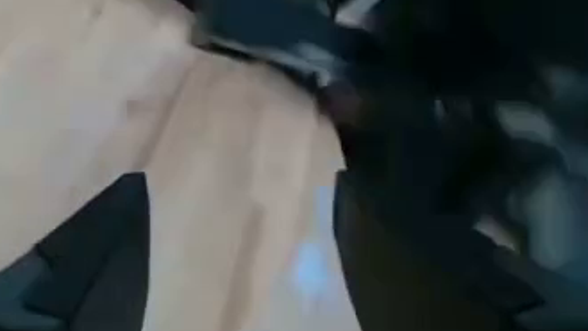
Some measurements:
Estimate depth: pixel 13,76. (in centimetres)
Maybe 37cm.

Could you figure out which of pixel 215,322 and pixel 92,297 is farther away?
Pixel 215,322 is the farther one.

Could you estimate how far pixel 222,133 is from the camera, in centimetres?
The depth is 48cm.

Checking: how far is pixel 236,235 from my camera right now, in centimetres?
Depth: 43cm.

For this photo, is pixel 447,154 or pixel 174,88 closer to the camera?
That's pixel 447,154.

how far apart pixel 174,88 and pixel 447,154
(in centimetres)
It's about 31cm.

